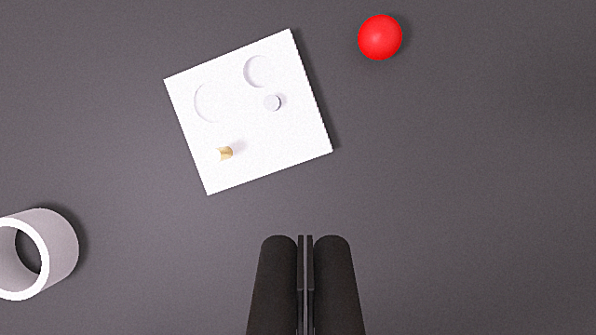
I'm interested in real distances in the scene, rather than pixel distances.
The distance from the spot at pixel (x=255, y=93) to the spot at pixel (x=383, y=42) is 137 millimeters.
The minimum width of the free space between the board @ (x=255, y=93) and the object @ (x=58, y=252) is 182 millimeters.
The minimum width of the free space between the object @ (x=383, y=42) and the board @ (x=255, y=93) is 60 millimeters.
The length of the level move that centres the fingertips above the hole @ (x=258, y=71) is 119 millimeters.
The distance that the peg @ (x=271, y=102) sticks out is 14 millimeters.
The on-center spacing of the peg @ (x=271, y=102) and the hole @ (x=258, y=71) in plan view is 36 millimeters.
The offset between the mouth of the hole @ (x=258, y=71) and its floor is 10 millimeters.
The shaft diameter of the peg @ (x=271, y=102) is 17 millimeters.
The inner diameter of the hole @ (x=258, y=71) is 34 millimeters.
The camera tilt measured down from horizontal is 81 degrees.
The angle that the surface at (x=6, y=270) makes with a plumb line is 0 degrees.
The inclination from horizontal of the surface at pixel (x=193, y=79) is 0 degrees.
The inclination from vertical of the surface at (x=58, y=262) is 0 degrees.
